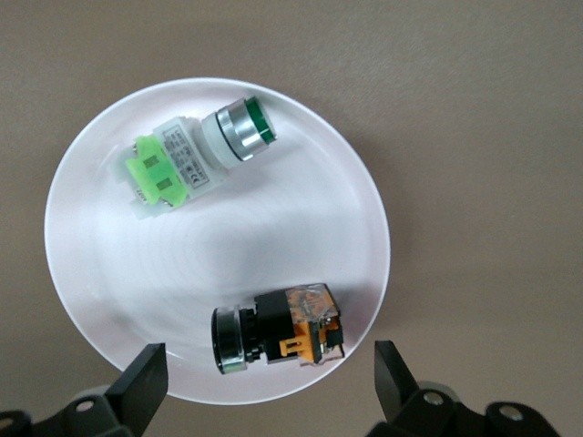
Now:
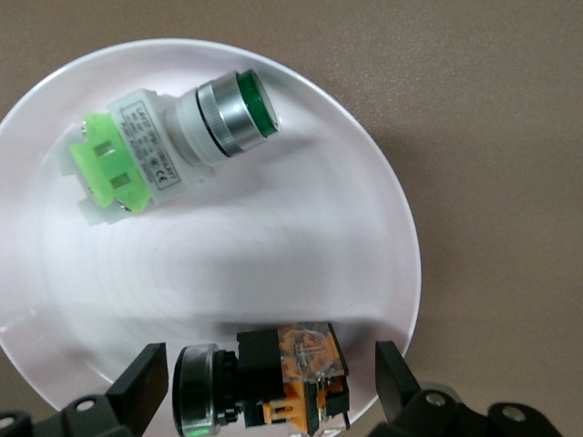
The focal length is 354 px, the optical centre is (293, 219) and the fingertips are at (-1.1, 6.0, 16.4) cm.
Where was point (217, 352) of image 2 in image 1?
[241, 310]
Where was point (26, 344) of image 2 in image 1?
[85, 312]
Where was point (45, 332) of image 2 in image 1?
[98, 303]
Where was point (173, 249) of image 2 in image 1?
[200, 235]
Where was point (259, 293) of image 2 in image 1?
[269, 264]
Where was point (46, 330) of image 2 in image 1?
[98, 302]
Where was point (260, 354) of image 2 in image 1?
[273, 308]
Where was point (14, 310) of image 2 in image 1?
[74, 289]
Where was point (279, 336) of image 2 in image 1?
[286, 295]
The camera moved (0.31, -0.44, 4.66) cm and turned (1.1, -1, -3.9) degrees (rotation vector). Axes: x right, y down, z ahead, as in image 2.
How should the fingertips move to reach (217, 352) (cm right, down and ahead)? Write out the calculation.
Same point in image 1: (241, 310)
Lens distortion: small
Corrected for the turn = (241, 310) rotated by (-1.1, 1, 3.9) degrees = (241, 313)
Disparity in y = 313 − 352 = -39 px
Pixels from centre = 313 − 219 = 94 px
Depth = (focal length × move down − pixels from centre × move ahead) / disparity = (354 × (-0.44) − 94 × 4.66) / (-39) = (-155.76 − 438.04) / (-39) = -593.8 / (-39) = 15.2 cm
Right of the camera = (x − centre x) × depth / focal length = (217 − 293) × 15.2 / 354 = -3.3 cm
Down from the camera = (y − centre y) × depth / focal length = (352 − 219) × 15.2 / 354 = 5.7 cm
Offset = (right, down, depth) − fingertips = (-3.3, 5.7, 15.2) − (-1.1, 6.0, 16.4) = (-2.2, -0.3, -1.2) cm
Between the fingers? maybe
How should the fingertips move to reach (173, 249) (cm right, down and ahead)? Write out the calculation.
Same point in image 1: (200, 235)
Lens distortion: small
Corrected for the turn = (200, 235) rotated by (-1.1, 1, 3.9) degrees = (205, 236)
Disparity in x = 205 − 173 = 32 px
Pixels from centre = 205 − 293 = -88 px
Depth = (focal length × move right − pixels from centre × move ahead) / disparity = (354 × 0.31 − (-88) × 4.66) / 32 = (109.74 − (-410.08)) / 32 = 519.82 / 32 = 16.2 cm
Right of the camera = (x − centre x) × depth / focal length = (173 − 293) × 16.2 / 354 = -5.5 cm
Down from the camera = (y − centre y) × depth / focal length = (249 − 219) × 16.2 / 354 = 1.4 cm
Offset = (right, down, depth) − fingertips = (-5.5, 1.4, 16.2) − (-1.1, 6.0, 16.4) = (-4.4, -4.6, -0.2) cm
Between the fingers? no
